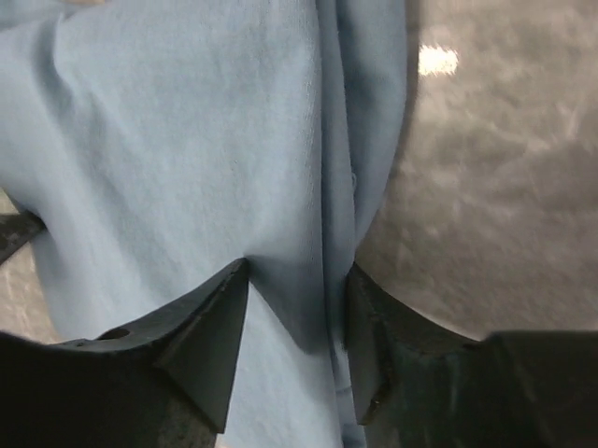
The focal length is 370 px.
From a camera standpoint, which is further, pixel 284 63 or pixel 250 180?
pixel 250 180

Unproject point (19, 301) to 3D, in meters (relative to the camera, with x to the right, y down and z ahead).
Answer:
(-0.314, 0.087, 0.396)

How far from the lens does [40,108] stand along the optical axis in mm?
185

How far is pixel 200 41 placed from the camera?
129 mm

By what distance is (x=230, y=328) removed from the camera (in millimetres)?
119

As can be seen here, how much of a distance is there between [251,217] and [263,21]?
0.068 m

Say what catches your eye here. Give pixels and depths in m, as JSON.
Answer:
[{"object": "grey-blue cloth", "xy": [187, 121], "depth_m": 0.149}]

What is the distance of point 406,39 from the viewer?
4.26 inches

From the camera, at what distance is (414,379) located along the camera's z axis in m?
0.050

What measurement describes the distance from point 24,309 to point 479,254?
46.3cm

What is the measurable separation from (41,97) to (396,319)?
0.199 m

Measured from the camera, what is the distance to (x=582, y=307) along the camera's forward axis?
0.111m

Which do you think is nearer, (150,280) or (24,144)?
(150,280)

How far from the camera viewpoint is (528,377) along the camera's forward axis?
3.1cm

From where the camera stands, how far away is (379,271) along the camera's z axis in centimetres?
14.3

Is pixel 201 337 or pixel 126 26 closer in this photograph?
pixel 201 337

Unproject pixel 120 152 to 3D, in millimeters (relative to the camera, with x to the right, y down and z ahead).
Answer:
(-90, -34, 177)

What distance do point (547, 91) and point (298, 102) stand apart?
6.9 cm
